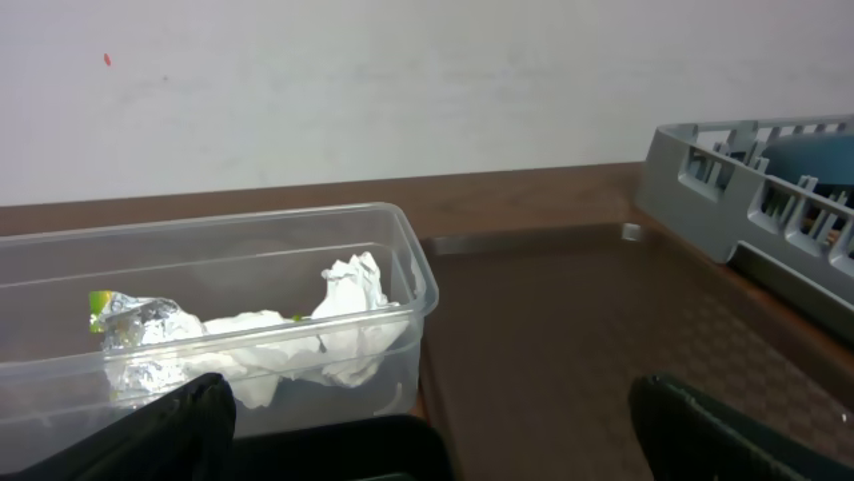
> Compute the lateral displacement of the brown serving tray seen at (582, 307) from the center of the fingertips. (in metres)
right 0.137 m
> Tell me the along-axis distance from the gripper's tips to the brown serving tray seen at (582, 307). (in metres)
0.251 m
